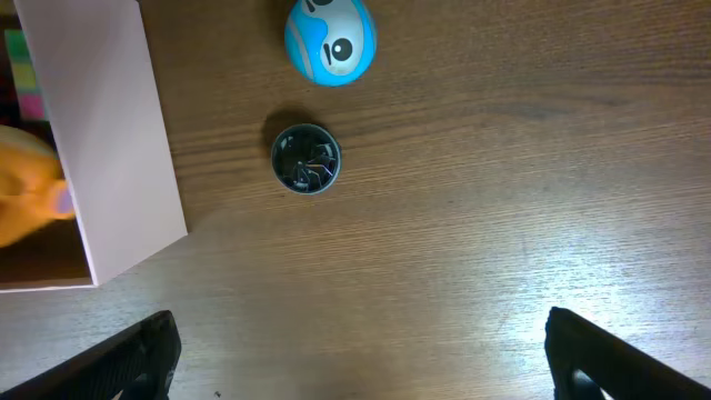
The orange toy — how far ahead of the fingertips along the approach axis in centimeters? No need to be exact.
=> Roughly 14 centimetres.
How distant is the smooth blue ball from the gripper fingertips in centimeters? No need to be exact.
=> Roughly 18 centimetres.
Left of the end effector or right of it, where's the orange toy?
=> Left.
